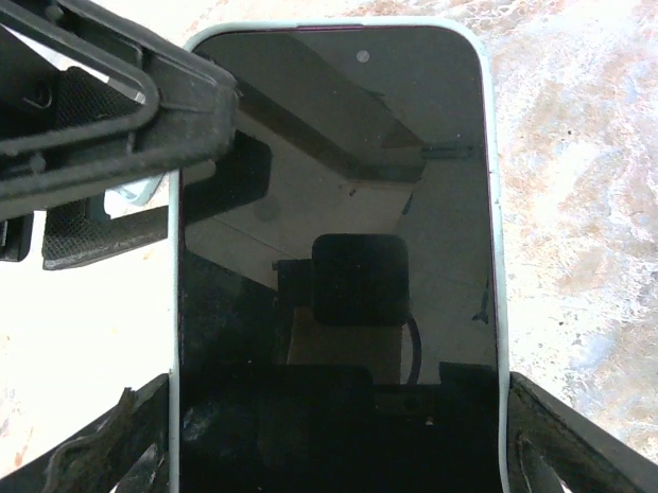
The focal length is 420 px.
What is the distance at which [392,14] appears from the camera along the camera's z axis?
295 millimetres

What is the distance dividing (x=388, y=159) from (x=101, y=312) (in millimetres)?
315

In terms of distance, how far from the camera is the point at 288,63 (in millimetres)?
97

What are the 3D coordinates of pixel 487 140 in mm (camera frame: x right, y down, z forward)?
(36, -24, 94)

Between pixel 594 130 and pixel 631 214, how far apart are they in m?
0.047

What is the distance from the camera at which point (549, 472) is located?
8.0 cm

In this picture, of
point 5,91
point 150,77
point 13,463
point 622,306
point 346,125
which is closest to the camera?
point 150,77

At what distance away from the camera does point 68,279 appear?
0.366 meters

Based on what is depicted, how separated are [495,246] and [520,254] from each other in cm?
12.4

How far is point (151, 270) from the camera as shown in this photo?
32.0cm

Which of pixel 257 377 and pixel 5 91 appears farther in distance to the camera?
pixel 5 91

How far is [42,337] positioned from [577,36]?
1.469 feet

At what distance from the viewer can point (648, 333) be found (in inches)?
6.60

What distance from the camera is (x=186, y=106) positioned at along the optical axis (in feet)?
0.230

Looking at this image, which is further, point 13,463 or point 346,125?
point 13,463

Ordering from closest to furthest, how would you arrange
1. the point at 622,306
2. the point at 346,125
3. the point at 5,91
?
the point at 346,125 → the point at 5,91 → the point at 622,306

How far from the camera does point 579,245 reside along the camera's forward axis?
0.623 feet

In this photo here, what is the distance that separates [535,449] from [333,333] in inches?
1.74

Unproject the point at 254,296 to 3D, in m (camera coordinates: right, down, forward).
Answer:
(-0.016, 0.011, 0.089)

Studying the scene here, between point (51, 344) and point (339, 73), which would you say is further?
point (51, 344)

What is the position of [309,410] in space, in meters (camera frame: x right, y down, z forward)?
(-0.004, 0.034, 0.086)

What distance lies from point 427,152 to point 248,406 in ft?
0.220

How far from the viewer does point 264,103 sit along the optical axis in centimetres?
9.5
